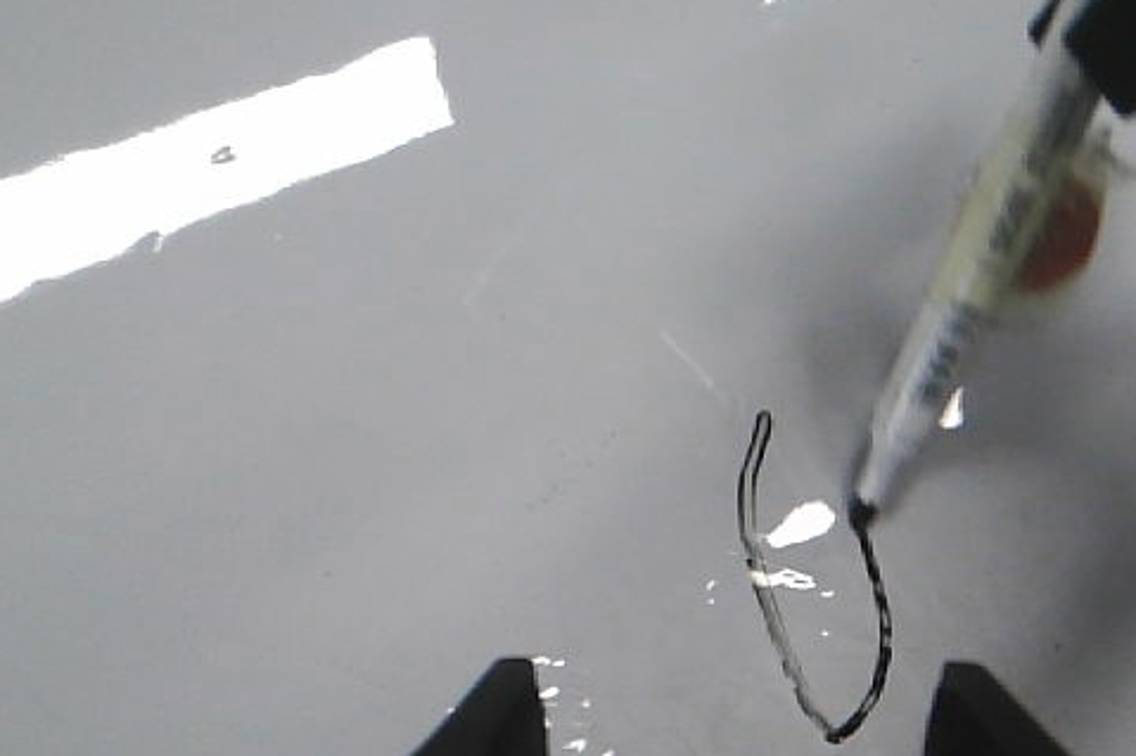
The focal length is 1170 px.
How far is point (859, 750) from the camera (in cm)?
24.3
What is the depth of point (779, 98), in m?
0.30
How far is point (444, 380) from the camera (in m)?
0.23
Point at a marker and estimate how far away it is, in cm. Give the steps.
Pixel: (1020, 178)
Edges: (962, 210), (1033, 242)
Size in pixels = sqrt((1033 - 962)^2 + (242 - 210)^2) = 78 px
Actual size: about 1.5 cm
Distance = focal length * actual size / size in pixels = 1170 * 1.5 / 78 = 22.5 cm
